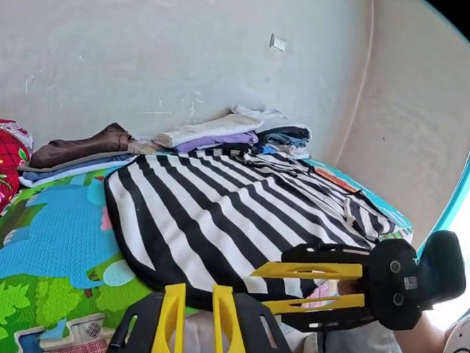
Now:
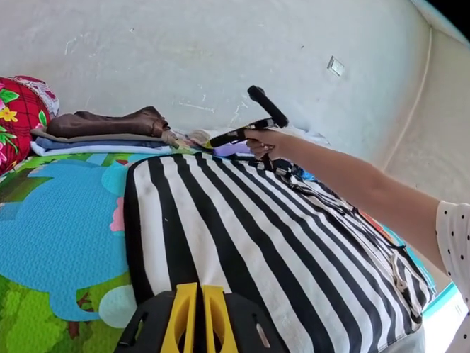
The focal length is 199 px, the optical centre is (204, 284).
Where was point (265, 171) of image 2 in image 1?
[220, 156]
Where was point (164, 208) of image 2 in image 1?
[136, 203]
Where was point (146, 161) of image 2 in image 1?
[116, 171]
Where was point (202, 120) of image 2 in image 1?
[163, 124]
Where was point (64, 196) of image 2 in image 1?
[61, 215]
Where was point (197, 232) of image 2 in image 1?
[162, 216]
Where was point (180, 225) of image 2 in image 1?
[149, 213]
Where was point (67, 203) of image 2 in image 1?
[65, 219]
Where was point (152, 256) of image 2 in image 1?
[133, 240]
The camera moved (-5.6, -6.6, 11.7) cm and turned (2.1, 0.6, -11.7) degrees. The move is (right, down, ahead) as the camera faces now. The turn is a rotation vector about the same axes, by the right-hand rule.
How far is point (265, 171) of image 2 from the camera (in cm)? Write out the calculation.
Match in image 1: (220, 156)
Lens distortion: too large to triangulate
Depth by eye ≈ 78.3 cm
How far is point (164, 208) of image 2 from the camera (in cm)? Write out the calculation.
Match in image 1: (136, 203)
Lens distortion: too large to triangulate
Depth by eye ≈ 37.1 cm
